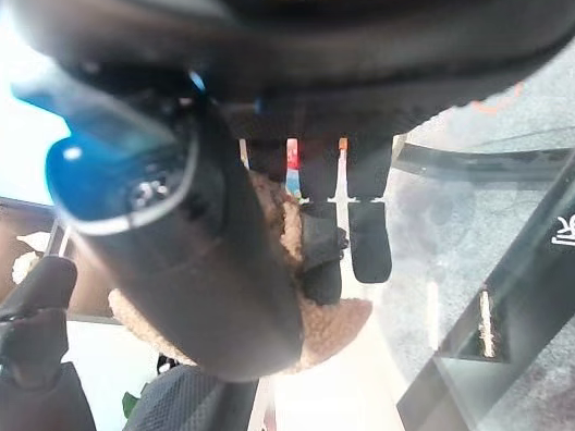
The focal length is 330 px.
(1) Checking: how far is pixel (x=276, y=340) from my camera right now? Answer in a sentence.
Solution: The camera is separated from pixel (x=276, y=340) by 9 centimeters.
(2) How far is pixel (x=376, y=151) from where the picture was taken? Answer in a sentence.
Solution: From the viewpoint of this photo, pixel (x=376, y=151) is 11 centimeters away.
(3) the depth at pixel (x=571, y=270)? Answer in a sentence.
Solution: In this image, the depth of pixel (x=571, y=270) is roughly 25 centimeters.
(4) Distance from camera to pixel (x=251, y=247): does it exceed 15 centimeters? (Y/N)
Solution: N.
